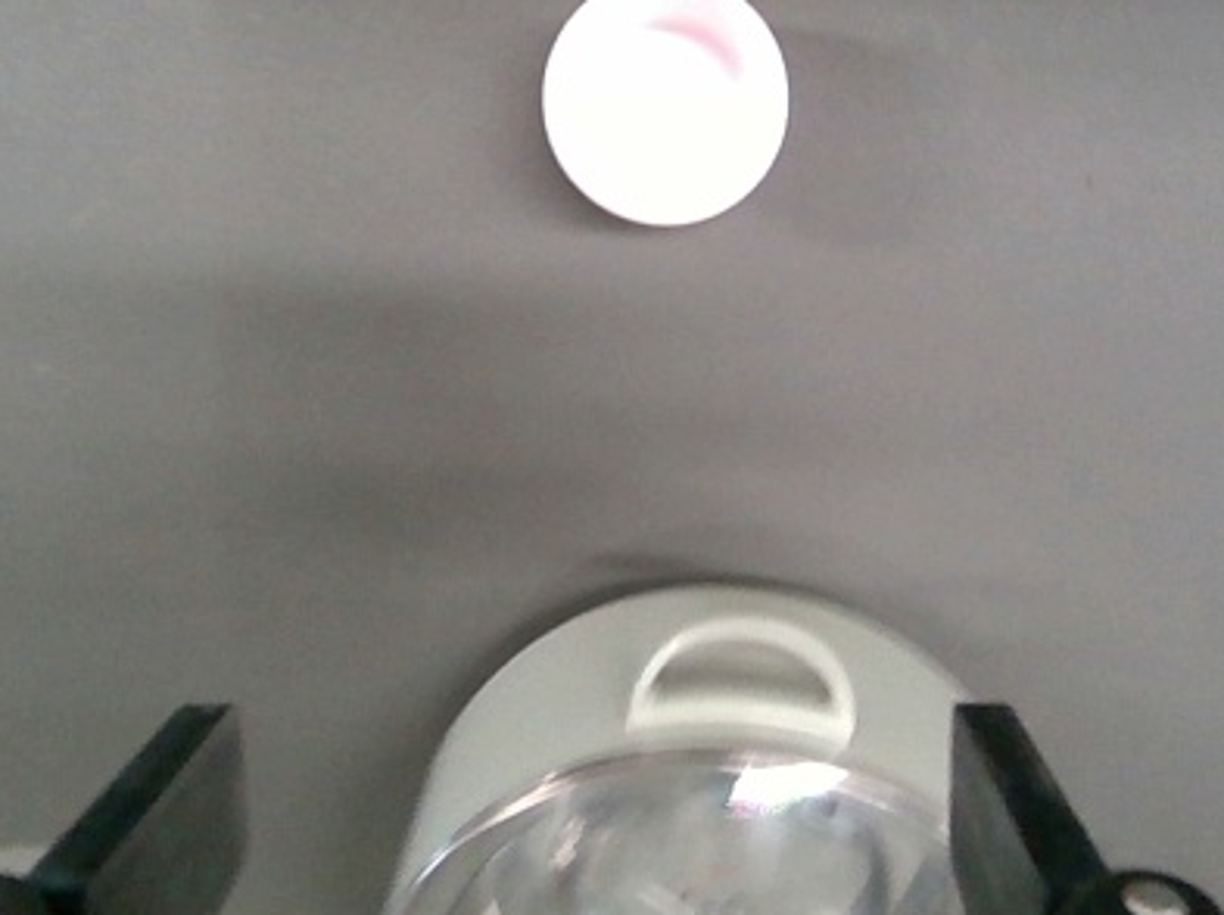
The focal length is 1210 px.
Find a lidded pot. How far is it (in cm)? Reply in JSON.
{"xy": [680, 879], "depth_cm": 50.9}
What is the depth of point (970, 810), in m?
0.14
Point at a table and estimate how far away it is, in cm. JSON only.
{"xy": [20, 194], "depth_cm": 47.7}
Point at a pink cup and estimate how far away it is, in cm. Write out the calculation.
Pixel: (668, 94)
Edge pixels: (543, 99), (789, 99)
Apparent size = 789 − 543 = 246 px
Physical size ≈ 8.1 cm
Depth = focal length × physical size / apparent size = 1210 × 8.1 / 246 = 39.8 cm
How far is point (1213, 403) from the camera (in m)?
0.48
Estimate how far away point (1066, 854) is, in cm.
11.5
